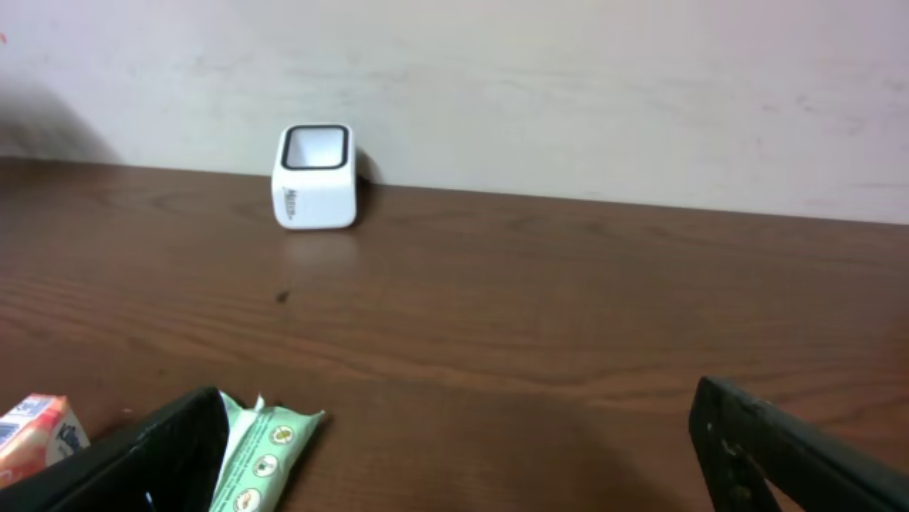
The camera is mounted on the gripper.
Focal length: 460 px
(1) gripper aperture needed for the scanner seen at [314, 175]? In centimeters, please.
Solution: 8.6cm
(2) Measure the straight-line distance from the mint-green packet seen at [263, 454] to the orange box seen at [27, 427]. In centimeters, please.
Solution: 11.1cm
